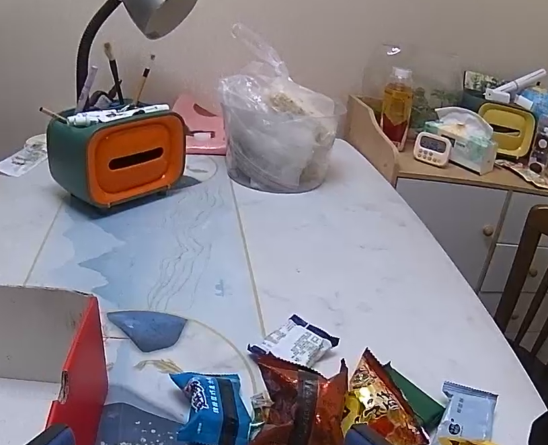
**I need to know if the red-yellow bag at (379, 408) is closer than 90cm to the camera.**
yes

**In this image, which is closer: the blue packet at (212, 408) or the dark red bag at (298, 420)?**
It looks like the dark red bag is nearer.

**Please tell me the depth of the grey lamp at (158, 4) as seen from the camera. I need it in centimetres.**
About 83cm from the camera.

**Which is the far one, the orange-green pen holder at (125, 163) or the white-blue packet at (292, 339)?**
I'd go with the orange-green pen holder.

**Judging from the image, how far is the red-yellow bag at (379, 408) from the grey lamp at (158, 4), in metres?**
roughly 0.76m

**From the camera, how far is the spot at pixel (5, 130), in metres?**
Approximately 1.16m.

